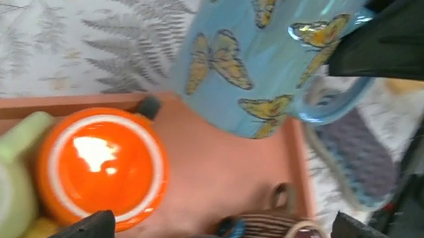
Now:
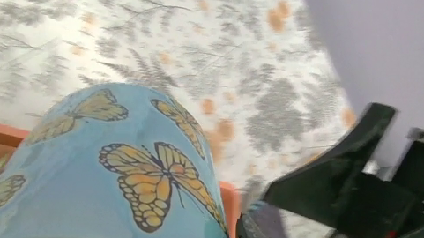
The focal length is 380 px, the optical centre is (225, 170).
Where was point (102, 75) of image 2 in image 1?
[105, 12]
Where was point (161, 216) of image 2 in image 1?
moved
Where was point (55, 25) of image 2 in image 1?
out of view
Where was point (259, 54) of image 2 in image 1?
out of view
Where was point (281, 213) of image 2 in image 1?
[357, 105]
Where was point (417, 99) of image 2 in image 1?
out of view
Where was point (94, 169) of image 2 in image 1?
moved
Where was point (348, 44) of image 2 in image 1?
out of view
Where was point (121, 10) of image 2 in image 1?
out of view
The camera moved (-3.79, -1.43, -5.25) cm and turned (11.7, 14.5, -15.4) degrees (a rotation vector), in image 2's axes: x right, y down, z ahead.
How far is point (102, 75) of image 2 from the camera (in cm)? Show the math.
Match in image 1: (105, 12)
Lens distortion: small
With the camera's turn undone = (105, 12) rotated by (-11.7, -14.5, 15.4) degrees = (42, 46)
Disparity in x = 42 − 102 = -60 px
Pixels from centre = 42 − 225 = -183 px
Depth = (focal length × move right − pixels from centre × move ahead) ÷ disparity = (380 × (-3.79) − (-183) × (-5.25)) ÷ (-60) = (-1440.2 − 960.75) ÷ (-60) = -2400.95 ÷ (-60) = 40.0 cm
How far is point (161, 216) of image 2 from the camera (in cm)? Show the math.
Match in image 1: it moved, so can't triangulate
Estimated depth ≈ 8.9 cm
